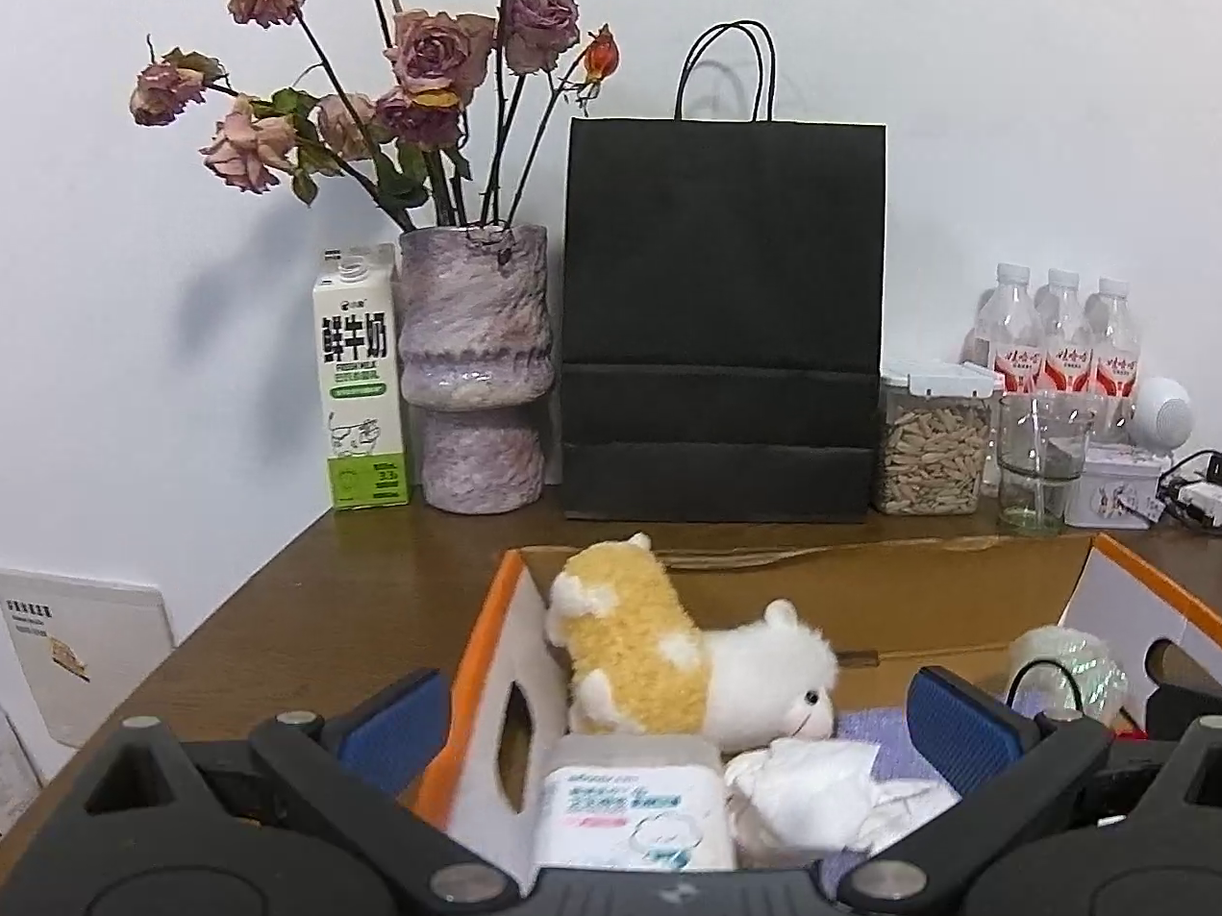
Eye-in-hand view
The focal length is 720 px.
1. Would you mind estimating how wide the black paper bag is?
Close to 25.3 centimetres.
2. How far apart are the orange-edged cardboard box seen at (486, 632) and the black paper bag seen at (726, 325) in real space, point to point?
Straight line: 35.9 centimetres.
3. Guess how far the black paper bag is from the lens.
I'd say 55.1 centimetres.
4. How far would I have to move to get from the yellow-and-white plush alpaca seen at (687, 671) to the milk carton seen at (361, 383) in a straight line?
43.9 centimetres or so.
